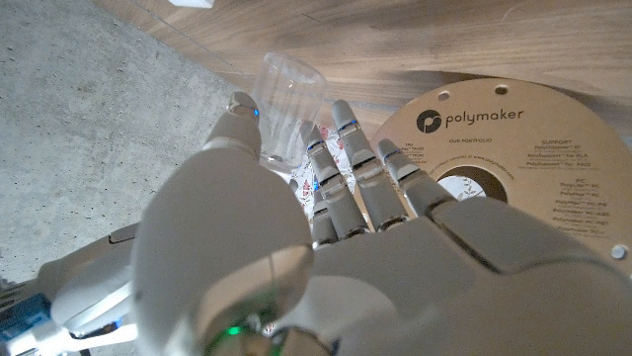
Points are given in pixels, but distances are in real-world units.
The distance of the point at (530, 57) from the point at (116, 159) is about 33.9 inches.
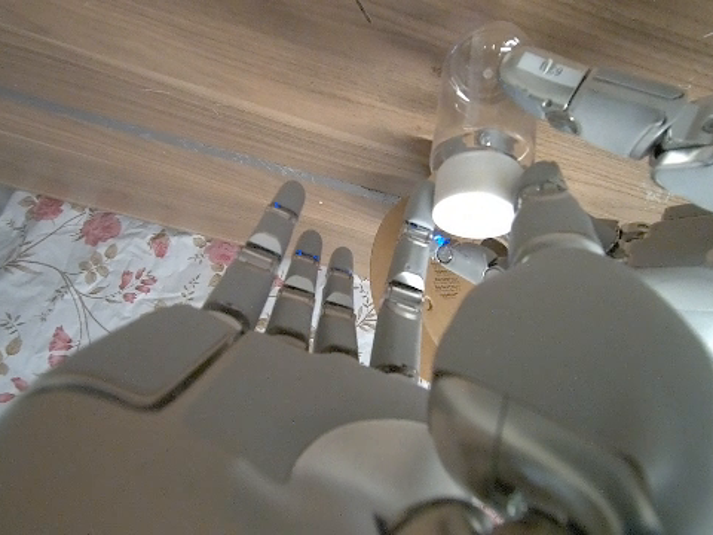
The distance of the point at (470, 144) from the point at (9, 234) is about 29.4 inches.
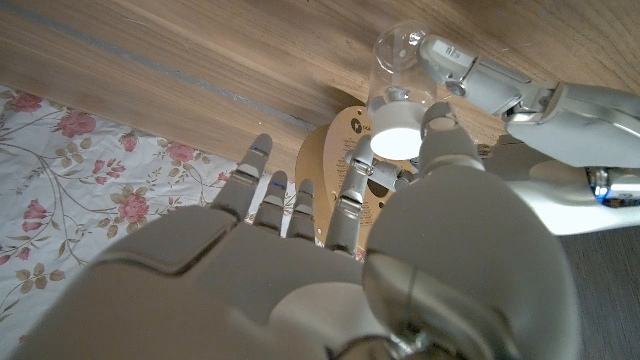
The distance of the point at (277, 133) from the point at (79, 200) is about 17.0 inches.
